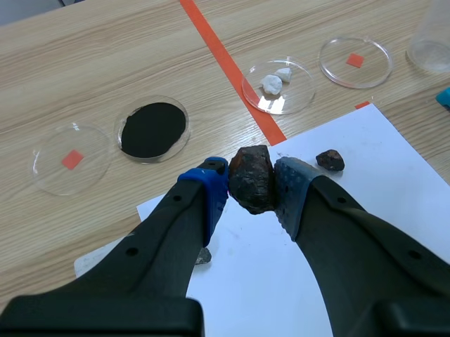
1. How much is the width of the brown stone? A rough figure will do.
Roughly 2 centimeters
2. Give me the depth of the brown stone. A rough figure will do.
Roughly 13 centimeters
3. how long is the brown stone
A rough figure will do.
Roughly 3 centimeters
